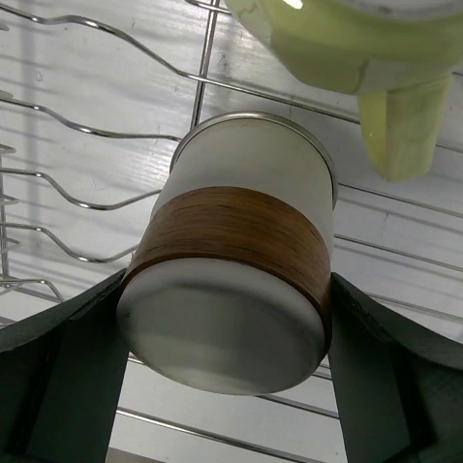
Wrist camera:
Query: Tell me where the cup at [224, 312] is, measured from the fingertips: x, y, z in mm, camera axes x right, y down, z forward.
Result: 0, 3, -49
